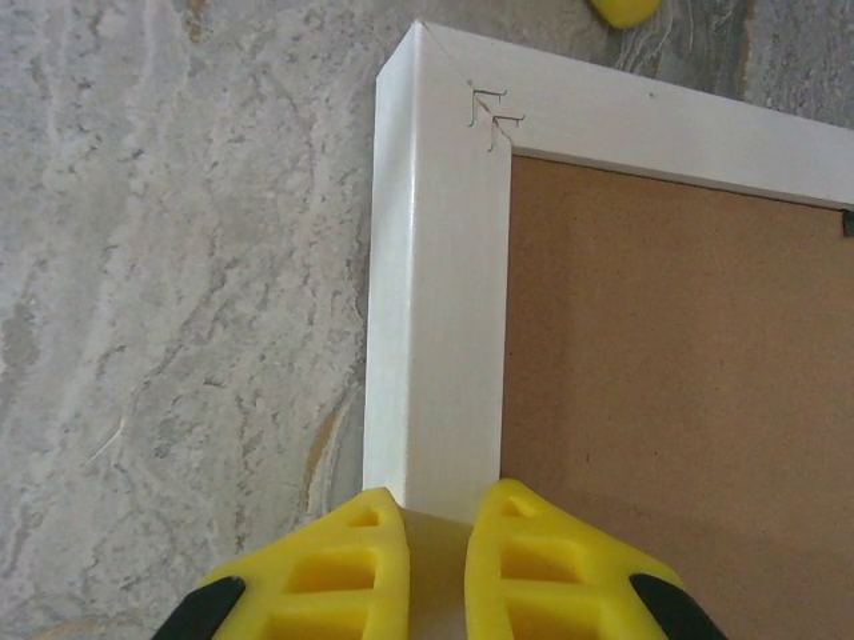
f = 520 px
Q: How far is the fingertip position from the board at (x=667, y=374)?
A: 6.2 centimeters
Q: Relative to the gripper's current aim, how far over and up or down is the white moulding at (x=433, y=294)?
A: 0.0 centimeters to the left, 3.9 centimeters up
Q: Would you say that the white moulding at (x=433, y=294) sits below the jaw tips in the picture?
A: no
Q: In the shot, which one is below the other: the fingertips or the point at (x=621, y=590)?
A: the point at (x=621, y=590)
